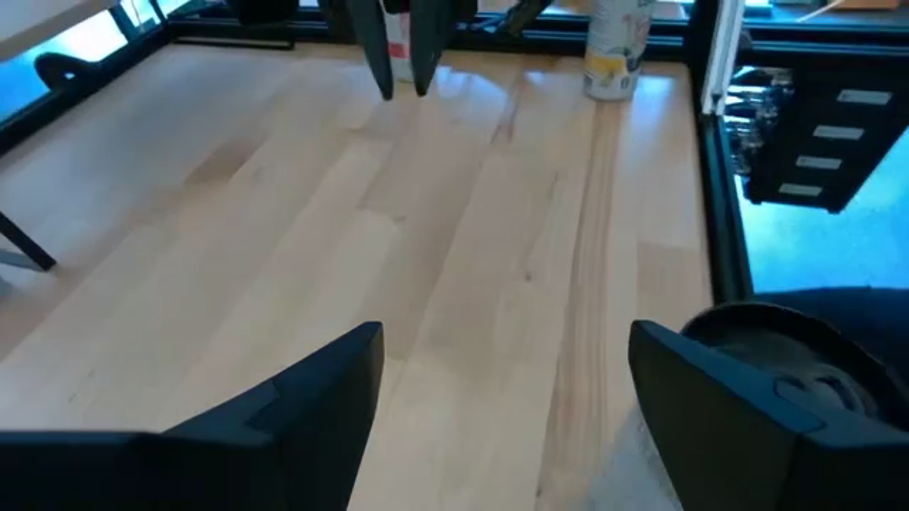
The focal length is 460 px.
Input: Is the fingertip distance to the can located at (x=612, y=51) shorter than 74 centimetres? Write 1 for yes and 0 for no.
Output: 1
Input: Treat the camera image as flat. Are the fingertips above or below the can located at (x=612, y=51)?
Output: below
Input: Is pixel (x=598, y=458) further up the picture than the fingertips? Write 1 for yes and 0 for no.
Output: 0
